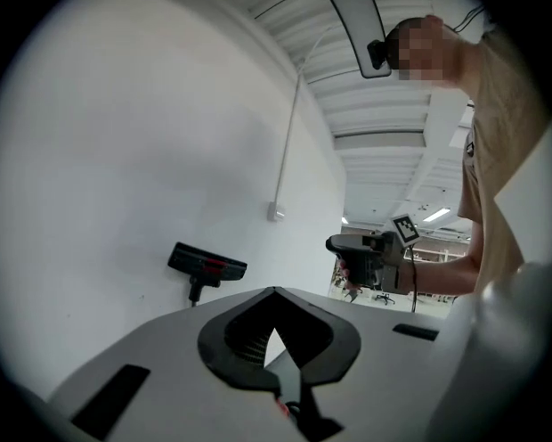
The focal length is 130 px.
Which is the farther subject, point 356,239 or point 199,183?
point 199,183

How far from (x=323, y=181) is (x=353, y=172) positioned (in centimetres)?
149.8

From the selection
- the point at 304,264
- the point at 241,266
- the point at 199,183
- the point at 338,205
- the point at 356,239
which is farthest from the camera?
the point at 338,205

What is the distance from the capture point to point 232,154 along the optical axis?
18.67 inches

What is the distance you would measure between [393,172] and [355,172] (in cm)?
69.9

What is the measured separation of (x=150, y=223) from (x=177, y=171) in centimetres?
16.7

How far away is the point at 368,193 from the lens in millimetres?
2969

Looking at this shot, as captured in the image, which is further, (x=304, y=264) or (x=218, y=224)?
(x=304, y=264)

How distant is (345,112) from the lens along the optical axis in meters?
1.140

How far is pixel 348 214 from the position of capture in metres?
5.001

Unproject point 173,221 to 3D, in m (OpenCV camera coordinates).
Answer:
(-0.304, 0.001, 0.340)

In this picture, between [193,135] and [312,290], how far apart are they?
1621mm

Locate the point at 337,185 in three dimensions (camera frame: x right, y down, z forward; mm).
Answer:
(890, -506, 1804)

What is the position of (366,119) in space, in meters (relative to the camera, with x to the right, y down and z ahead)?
(1.021, -1.138, 1.135)

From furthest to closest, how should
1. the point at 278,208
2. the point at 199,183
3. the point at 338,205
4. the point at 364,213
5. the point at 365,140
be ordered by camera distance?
the point at 364,213
the point at 338,205
the point at 365,140
the point at 278,208
the point at 199,183

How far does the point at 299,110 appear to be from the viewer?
822mm

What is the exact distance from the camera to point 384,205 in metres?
3.352

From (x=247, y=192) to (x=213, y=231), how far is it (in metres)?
0.216

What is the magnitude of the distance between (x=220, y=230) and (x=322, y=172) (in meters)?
1.155

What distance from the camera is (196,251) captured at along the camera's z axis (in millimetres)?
340

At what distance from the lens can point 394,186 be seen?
2259mm

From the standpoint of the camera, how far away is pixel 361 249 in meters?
0.224
